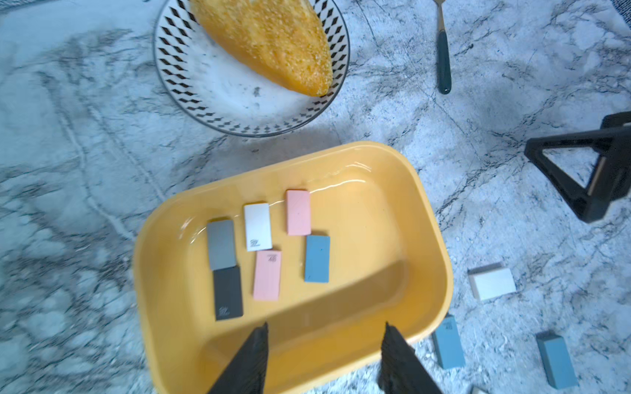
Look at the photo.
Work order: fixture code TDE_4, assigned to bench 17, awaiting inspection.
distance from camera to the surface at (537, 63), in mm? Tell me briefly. The surface at (537, 63) sits 327mm from the camera.
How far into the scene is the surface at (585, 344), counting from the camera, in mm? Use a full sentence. From the look of it, the surface at (585, 344) is 264mm from the camera.
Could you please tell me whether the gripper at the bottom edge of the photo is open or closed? The gripper is open, with a gap between its two dark fingers.
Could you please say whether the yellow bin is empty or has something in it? The yellow bin has several small rectangular blocks in it.
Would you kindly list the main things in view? Yellow bin, small coloured blocks, patterned dish with an orange-yellow item, dark-handled utensil, black angular object, gripper fingers, marbled surface
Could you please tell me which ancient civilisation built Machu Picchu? Machu Picchu was built by the Inca civilisation.
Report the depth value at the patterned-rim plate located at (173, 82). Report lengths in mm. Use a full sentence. From the lens, the patterned-rim plate located at (173, 82) is about 255mm away.
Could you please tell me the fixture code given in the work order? TDE_4
